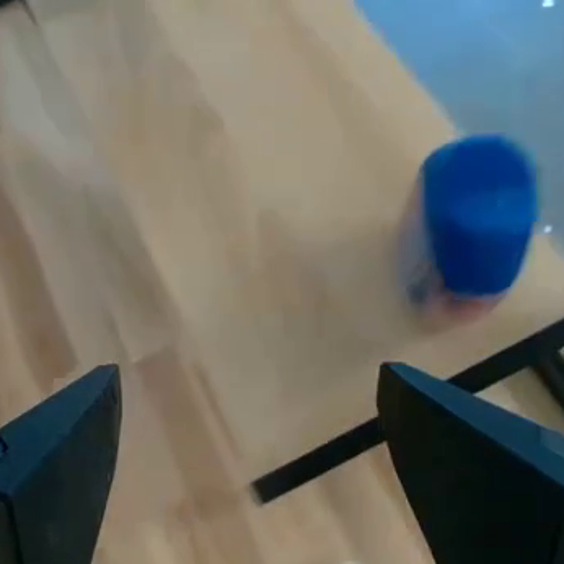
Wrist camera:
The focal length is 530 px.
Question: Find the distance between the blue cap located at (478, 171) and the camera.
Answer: 205 mm

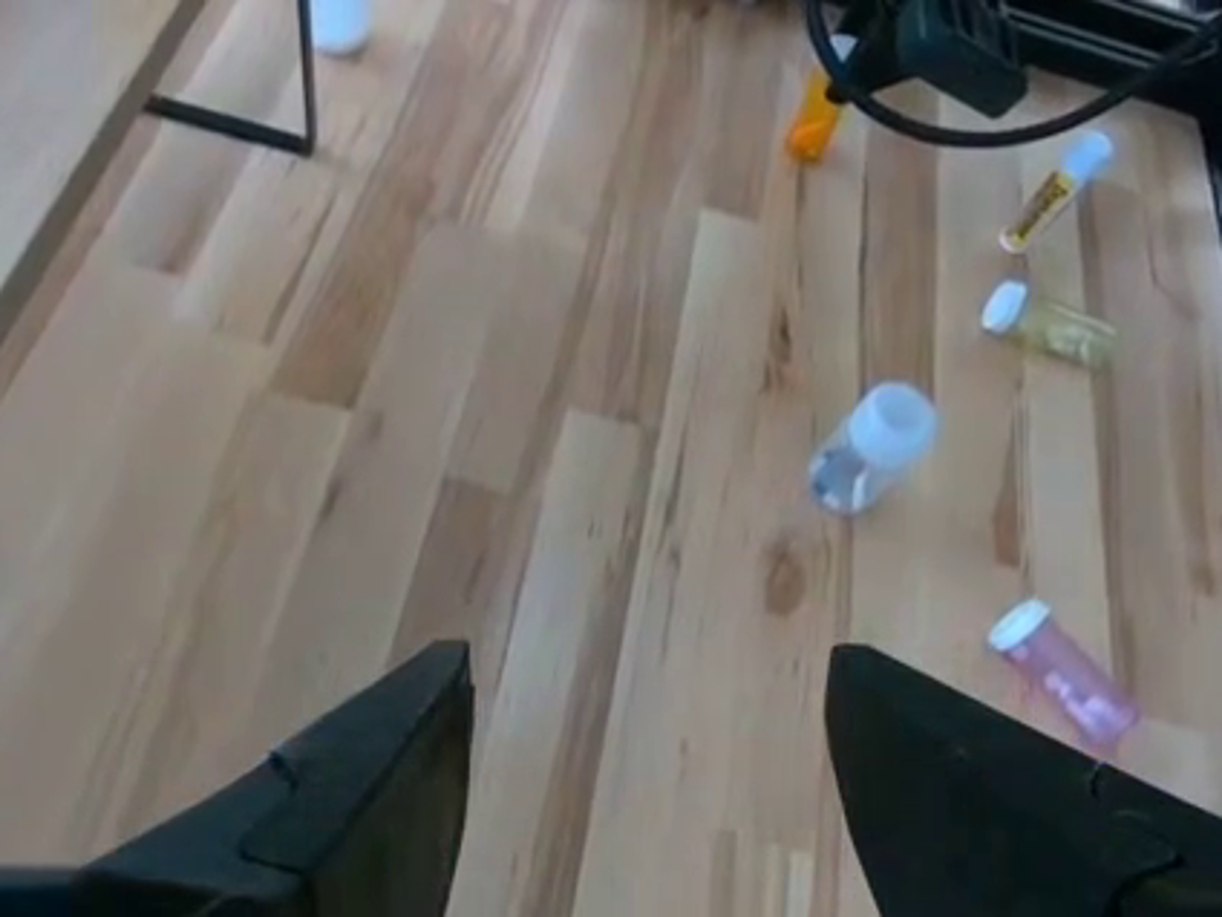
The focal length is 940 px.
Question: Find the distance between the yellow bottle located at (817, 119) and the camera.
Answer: 508 mm

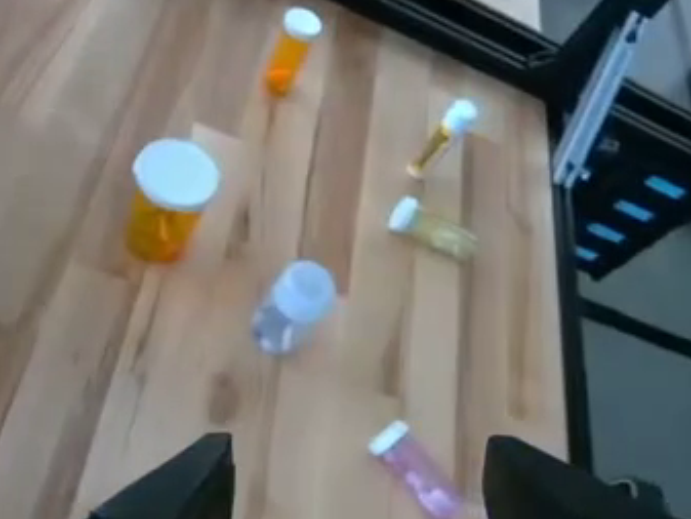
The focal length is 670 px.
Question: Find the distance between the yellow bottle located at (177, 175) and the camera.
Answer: 365 mm

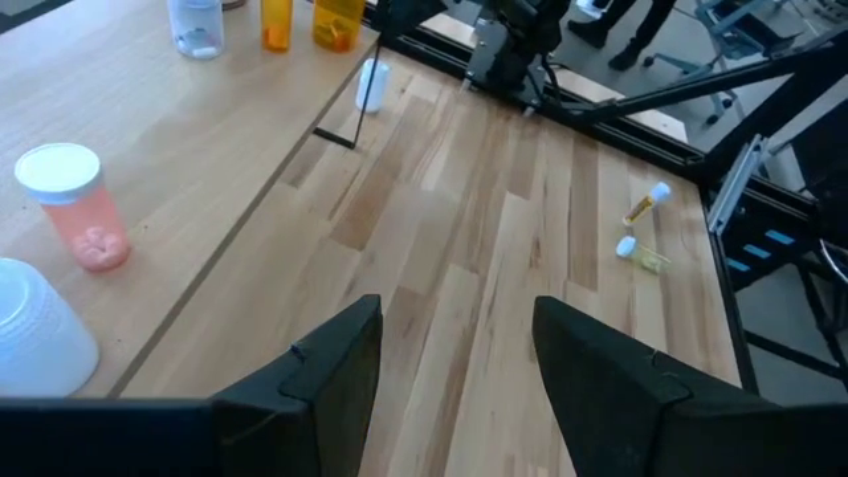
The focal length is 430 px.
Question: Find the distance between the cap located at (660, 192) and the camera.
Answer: 537 mm

